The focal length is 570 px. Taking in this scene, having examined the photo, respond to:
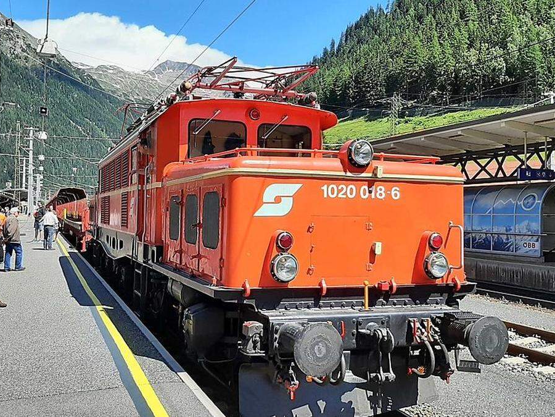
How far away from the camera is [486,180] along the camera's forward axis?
63.3ft

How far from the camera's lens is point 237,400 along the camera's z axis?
607 centimetres

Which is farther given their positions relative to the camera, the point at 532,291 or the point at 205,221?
the point at 532,291

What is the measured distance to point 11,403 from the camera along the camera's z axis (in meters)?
5.22

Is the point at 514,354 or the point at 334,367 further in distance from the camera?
the point at 514,354

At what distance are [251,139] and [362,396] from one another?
3.50 metres

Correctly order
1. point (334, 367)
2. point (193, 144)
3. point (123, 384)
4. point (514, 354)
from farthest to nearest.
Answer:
point (514, 354) → point (193, 144) → point (123, 384) → point (334, 367)

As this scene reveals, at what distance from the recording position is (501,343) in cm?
530

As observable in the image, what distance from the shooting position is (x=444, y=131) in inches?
645

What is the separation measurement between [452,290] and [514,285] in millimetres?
11518

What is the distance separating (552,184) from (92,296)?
486 inches

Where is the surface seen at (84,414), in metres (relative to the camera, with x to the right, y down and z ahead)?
(-1.72, 1.84, 5.02)

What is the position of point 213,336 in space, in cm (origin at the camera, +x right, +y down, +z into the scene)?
(-66, 132, 589)

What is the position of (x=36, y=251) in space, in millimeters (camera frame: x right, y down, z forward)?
(-9161, 1619, 21329)

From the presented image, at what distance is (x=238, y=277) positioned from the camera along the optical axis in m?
5.35

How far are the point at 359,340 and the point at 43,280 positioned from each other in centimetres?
1017

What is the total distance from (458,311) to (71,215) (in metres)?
27.6

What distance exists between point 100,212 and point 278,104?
26.7 feet

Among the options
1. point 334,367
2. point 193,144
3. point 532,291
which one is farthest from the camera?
point 532,291

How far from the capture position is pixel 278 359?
505 centimetres

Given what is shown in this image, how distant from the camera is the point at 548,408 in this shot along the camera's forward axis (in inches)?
250

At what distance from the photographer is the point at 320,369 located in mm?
4757

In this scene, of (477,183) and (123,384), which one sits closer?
(123,384)
